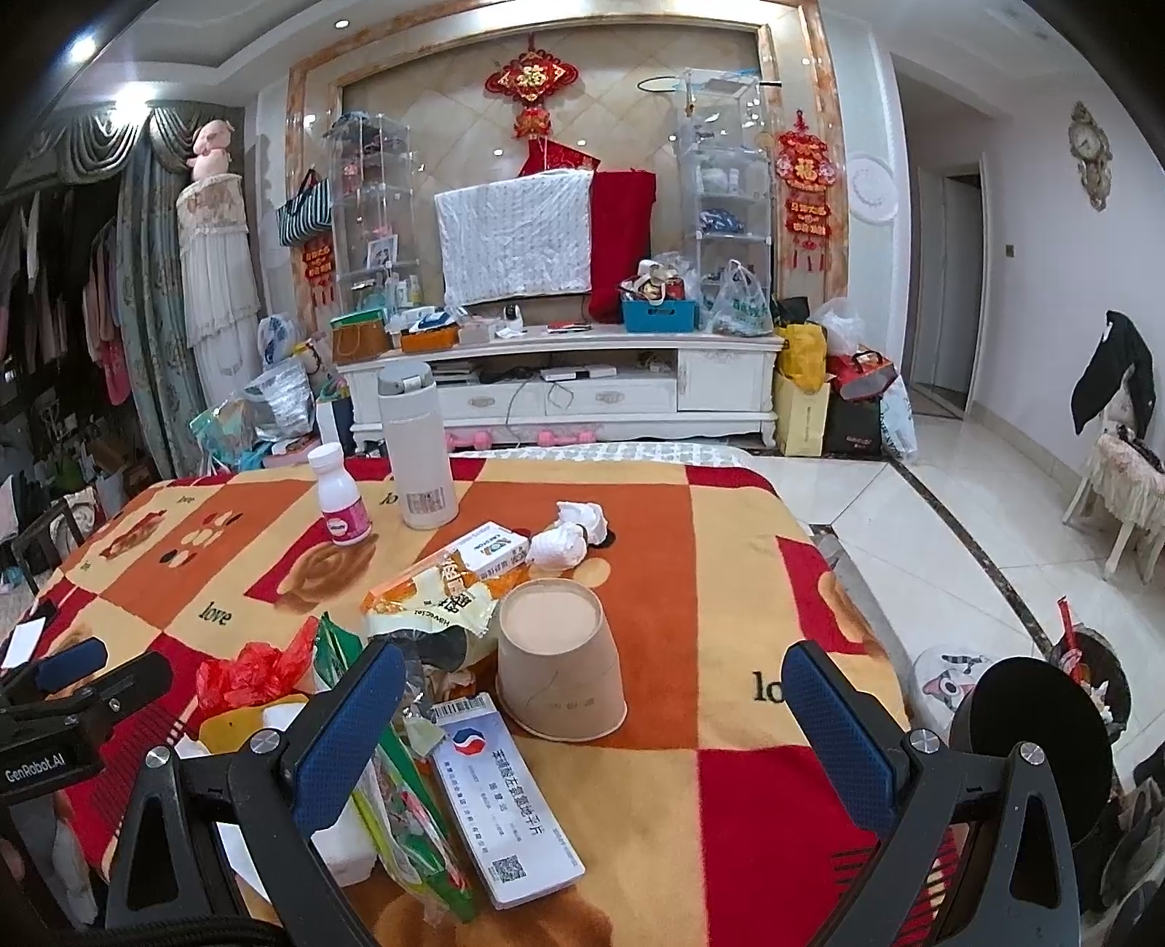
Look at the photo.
**Question:** If only the left half of the picture were kept, would the white flask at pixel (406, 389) be cropped out?
(A) no
(B) yes
**Answer:** (A)

**Question:** If you cut the picture in two and binned the half without the white flask, which half, left or right, did you bin?
(A) left
(B) right
**Answer:** (B)

**Question:** Suppose the image is rotated 180 degrees. Which of the brown paper cup or the white flask would end up nearer the bottom edge?
(A) the white flask
(B) the brown paper cup
**Answer:** (A)

